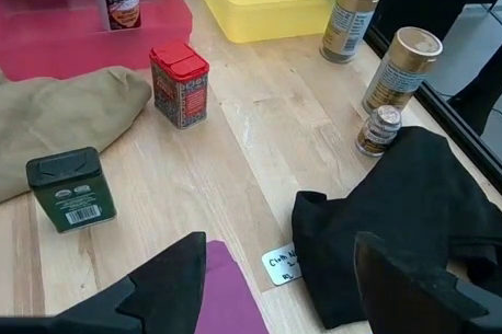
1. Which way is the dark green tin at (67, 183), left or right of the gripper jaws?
left
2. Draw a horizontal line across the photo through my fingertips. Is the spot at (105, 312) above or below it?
below
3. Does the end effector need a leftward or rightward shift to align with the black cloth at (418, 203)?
right
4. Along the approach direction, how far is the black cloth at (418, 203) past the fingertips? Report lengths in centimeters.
25.5
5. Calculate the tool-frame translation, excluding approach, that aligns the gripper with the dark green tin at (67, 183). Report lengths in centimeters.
left: 16.2 / down: 4.9
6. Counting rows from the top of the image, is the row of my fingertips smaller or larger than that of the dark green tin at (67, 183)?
larger
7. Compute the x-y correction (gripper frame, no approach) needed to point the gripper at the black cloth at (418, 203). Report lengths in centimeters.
right: 17.3 / down: 9.8
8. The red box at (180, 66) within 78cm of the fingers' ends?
yes
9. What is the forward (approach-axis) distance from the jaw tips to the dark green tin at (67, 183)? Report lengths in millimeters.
182
